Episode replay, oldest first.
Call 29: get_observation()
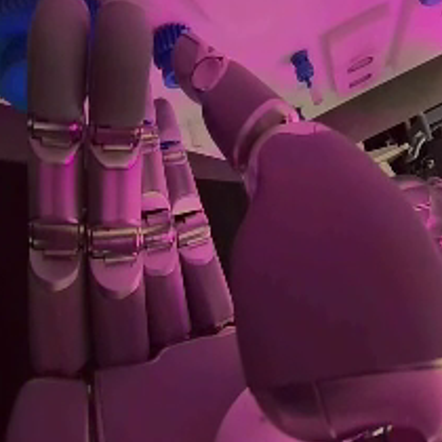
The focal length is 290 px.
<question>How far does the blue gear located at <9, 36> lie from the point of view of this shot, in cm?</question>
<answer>Around 7.7 cm.</answer>
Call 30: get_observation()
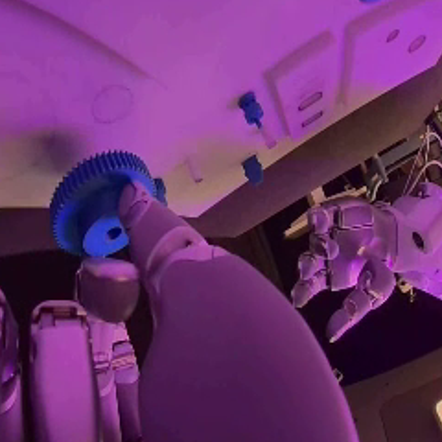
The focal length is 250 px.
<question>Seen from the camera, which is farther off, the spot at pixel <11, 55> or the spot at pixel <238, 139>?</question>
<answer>The spot at pixel <238, 139>, it's more distant.</answer>
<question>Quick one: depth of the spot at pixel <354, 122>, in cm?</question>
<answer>33.4 cm.</answer>
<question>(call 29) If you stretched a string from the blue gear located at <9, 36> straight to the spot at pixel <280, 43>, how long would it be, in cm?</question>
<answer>14.9 cm or so.</answer>
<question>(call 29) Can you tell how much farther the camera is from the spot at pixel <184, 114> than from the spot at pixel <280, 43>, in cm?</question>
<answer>4.6 cm.</answer>
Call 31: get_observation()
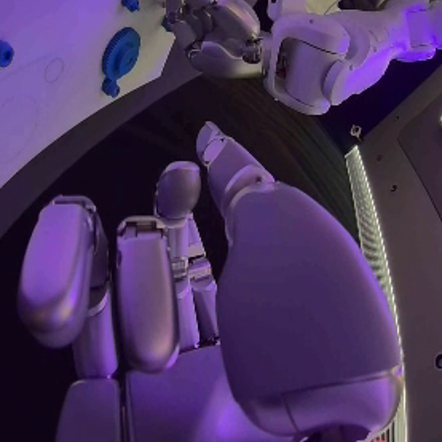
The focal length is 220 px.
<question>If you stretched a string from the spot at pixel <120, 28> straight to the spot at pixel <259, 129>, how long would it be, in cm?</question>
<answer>Somewhere around 142.4 cm.</answer>
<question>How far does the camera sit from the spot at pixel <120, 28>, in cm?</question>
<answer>Approximately 20.2 cm.</answer>
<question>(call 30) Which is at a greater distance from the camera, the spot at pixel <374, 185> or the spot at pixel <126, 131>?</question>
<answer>I think the spot at pixel <374, 185>.</answer>
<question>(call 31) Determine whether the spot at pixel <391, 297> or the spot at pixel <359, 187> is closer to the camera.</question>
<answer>That would be the spot at pixel <391, 297>.</answer>
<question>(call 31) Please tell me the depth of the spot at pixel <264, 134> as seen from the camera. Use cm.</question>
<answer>It's about 154.7 cm away.</answer>
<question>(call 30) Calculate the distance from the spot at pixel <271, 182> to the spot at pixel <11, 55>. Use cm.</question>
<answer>It's about 39.0 cm.</answer>
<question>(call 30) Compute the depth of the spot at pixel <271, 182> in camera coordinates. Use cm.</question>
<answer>Roughly 42.4 cm.</answer>
